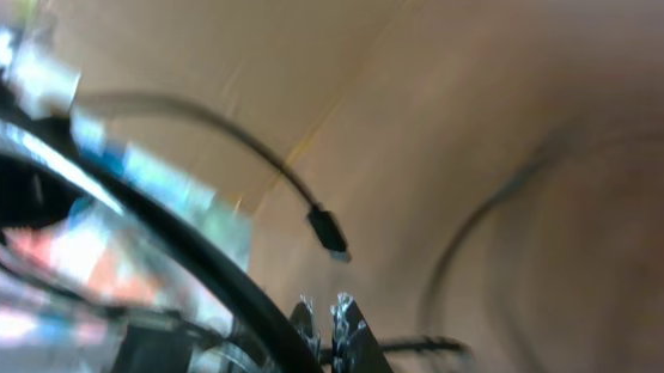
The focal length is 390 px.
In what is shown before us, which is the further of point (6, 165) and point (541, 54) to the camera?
point (541, 54)

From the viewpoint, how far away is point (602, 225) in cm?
24.1

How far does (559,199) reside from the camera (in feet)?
0.90

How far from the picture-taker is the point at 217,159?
0.92 metres

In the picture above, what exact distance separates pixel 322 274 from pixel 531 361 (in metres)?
0.30

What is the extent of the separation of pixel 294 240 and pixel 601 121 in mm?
465

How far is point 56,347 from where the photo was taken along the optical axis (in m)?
0.40

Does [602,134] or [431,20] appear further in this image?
[431,20]

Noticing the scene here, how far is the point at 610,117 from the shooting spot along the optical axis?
0.908 feet

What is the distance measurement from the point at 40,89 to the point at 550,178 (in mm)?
982

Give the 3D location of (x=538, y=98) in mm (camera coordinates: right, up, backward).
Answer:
(180, 77, -347)

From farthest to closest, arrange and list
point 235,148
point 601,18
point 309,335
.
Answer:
1. point 235,148
2. point 601,18
3. point 309,335

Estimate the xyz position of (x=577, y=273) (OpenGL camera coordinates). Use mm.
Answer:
(147, -52, -238)

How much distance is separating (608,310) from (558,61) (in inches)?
9.09

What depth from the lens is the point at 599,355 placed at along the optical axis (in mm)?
205

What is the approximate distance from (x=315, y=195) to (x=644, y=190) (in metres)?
0.49

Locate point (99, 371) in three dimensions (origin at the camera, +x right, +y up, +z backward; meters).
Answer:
(-0.246, -0.196, -0.393)

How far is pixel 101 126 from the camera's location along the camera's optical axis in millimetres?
866

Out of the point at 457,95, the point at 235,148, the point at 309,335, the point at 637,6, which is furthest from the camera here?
the point at 235,148

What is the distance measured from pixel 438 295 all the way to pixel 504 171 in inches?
4.67

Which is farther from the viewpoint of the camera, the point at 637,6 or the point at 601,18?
the point at 601,18

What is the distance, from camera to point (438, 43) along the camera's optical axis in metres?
0.59

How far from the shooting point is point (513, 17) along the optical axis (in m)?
0.45
